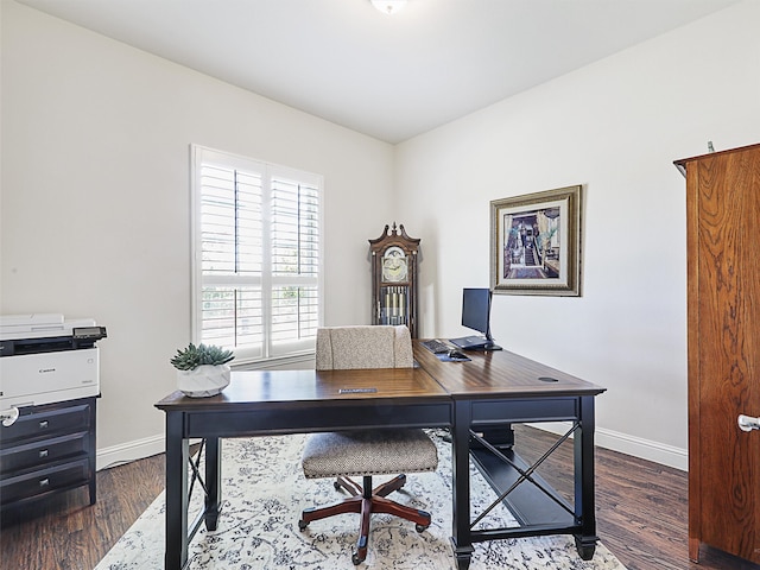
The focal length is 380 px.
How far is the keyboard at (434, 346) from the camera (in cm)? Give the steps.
Edge pixels: (423, 346), (449, 346)
Physical size: about 19.1 cm
Size in pixels = 449 - 423 = 26 px
Depth = focal length * physical size / size in pixels = 380 * 19.1 / 26 = 279.2 cm
